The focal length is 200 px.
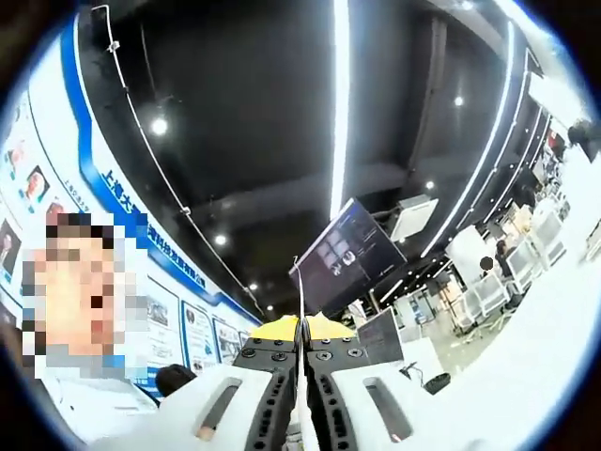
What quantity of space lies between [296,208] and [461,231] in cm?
524.5

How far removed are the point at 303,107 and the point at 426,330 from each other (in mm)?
5641

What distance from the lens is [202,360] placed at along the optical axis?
1.561 m

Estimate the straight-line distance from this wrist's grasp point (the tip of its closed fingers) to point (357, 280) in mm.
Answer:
743

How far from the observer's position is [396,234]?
3.223m

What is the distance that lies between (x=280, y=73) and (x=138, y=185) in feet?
5.765

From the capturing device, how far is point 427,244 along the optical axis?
14.305 ft

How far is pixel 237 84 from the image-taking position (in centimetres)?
144.5

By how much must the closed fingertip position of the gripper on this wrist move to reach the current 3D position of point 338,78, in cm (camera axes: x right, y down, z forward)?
(27.7, -120.7, 105.7)

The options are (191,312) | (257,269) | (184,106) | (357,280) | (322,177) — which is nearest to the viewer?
(357,280)

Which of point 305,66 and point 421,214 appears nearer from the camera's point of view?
point 305,66

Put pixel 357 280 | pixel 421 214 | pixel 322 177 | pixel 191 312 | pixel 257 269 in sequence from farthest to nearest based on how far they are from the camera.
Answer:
pixel 257 269, pixel 421 214, pixel 322 177, pixel 191 312, pixel 357 280

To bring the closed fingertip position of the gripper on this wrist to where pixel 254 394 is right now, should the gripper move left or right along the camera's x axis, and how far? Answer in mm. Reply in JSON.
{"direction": "left", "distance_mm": 25}

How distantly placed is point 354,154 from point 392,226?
4.852 ft

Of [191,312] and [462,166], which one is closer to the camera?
[191,312]

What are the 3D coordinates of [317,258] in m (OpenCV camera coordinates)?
(0.083, 0.152, 0.970)

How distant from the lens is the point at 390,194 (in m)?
2.930

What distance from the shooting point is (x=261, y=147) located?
2024mm

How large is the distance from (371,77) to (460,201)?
339.2cm

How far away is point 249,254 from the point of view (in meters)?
3.170

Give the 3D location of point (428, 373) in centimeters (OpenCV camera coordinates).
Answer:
(125.0, 142.6, 122.9)

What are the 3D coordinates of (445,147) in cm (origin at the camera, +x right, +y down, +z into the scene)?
(234.8, -131.7, 238.2)

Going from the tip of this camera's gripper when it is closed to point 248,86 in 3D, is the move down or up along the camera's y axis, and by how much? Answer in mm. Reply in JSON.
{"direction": "up", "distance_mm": 1410}

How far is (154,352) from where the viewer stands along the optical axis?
3.091 ft

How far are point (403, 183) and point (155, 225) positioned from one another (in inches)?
134.70

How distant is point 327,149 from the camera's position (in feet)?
7.294

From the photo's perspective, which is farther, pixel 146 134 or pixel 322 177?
pixel 322 177
